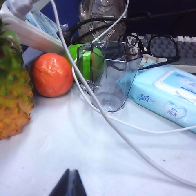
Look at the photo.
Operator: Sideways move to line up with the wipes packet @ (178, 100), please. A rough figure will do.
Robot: Just about 0.15m to the right.
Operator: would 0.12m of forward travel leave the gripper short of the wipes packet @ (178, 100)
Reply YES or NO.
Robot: YES
